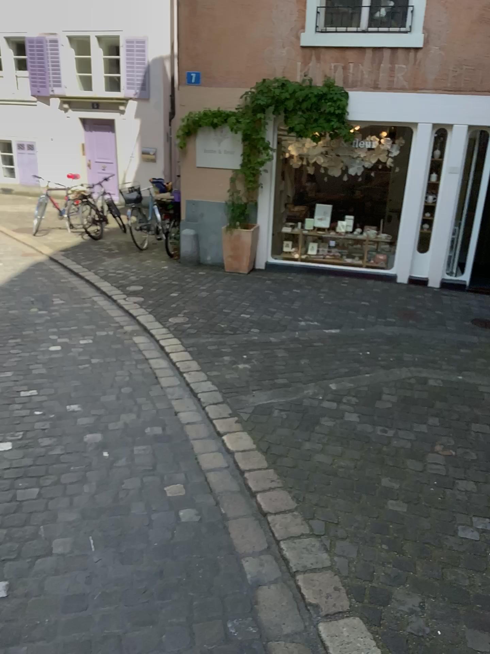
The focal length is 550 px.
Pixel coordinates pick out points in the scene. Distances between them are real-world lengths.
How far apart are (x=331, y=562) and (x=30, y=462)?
5.12 feet

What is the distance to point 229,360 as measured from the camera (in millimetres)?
4230

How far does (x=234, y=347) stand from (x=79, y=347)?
50.5 inches

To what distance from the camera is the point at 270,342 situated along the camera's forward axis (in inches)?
185

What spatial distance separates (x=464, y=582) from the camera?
1985 millimetres

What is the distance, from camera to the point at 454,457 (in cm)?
286

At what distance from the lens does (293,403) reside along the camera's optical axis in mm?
3434

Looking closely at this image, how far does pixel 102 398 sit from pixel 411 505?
2.02m

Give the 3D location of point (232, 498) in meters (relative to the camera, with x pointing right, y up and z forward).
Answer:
(-0.06, -0.79, 2.50)

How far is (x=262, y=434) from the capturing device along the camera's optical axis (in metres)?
3.04

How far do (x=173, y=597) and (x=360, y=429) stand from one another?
1.58 metres

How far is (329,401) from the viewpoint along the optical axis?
3477mm

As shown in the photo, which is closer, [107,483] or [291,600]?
[291,600]

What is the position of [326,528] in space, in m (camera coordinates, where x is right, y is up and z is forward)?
(0.33, -0.83, 2.22)

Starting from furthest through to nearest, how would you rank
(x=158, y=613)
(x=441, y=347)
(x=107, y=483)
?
1. (x=441, y=347)
2. (x=107, y=483)
3. (x=158, y=613)

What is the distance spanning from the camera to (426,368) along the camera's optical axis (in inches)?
163

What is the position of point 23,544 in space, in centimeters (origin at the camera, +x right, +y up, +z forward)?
(-86, -85, 212)

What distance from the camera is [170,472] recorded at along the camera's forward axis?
267 centimetres

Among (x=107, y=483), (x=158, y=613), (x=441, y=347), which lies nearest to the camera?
(x=158, y=613)

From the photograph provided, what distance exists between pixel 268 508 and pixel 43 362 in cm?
247

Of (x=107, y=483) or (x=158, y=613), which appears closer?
(x=158, y=613)

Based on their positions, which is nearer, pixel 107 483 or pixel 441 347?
pixel 107 483

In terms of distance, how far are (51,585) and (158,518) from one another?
1.68 ft
